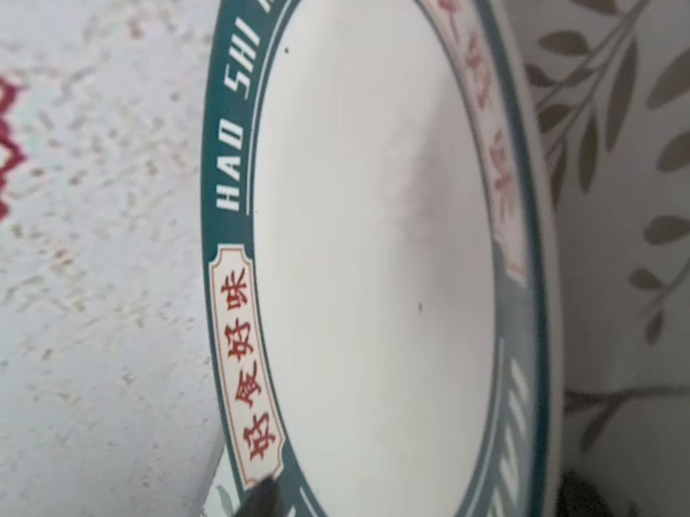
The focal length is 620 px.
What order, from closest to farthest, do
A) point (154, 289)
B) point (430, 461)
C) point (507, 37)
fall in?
point (507, 37) → point (430, 461) → point (154, 289)

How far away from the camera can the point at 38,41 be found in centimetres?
19.2

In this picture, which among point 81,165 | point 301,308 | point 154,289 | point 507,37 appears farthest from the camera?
point 154,289

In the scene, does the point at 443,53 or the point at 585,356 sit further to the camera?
the point at 443,53

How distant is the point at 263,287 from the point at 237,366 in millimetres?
28

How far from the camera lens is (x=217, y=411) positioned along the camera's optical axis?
393 mm

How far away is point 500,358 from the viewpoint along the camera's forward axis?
4.36 inches

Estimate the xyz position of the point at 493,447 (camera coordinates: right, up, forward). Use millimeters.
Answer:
(27, -31, 113)

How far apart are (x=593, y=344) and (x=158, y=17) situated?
16.5 centimetres

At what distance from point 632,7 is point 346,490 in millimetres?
135

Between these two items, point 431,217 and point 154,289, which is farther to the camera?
point 154,289

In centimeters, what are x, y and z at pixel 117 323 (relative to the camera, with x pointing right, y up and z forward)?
(-10.2, -2.5, 30.7)

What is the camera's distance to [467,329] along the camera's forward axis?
0.122 meters

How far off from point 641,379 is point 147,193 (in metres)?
0.208

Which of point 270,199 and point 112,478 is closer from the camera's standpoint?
point 270,199

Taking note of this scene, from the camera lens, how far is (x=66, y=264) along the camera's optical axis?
269mm

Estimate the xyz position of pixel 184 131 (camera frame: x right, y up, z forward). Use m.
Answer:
(-0.058, 0.045, 0.234)

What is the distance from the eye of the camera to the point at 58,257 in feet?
0.867

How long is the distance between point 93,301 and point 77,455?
13.3 centimetres

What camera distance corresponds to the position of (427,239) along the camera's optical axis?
0.437ft

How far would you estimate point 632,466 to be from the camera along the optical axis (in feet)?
0.289

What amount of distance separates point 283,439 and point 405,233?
0.089 m

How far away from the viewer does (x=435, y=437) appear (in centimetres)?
13.7
